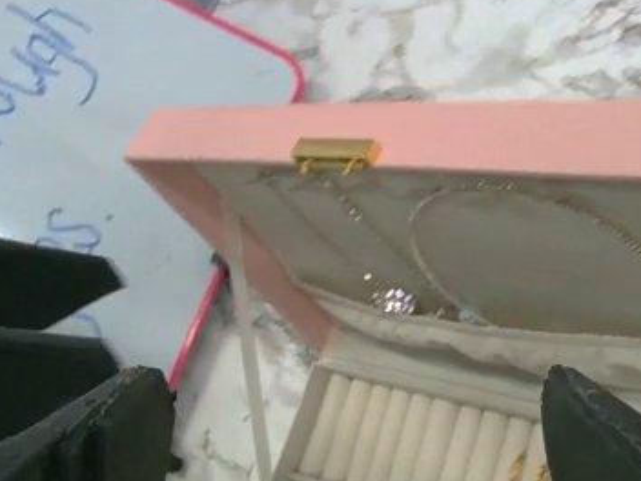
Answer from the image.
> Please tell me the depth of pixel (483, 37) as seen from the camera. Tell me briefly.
It's roughly 22.9 inches from the lens.
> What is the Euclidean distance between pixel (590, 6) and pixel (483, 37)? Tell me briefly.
That's roughly 3.1 inches.
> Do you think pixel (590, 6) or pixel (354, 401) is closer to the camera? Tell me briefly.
Pretty sure it's pixel (354, 401).
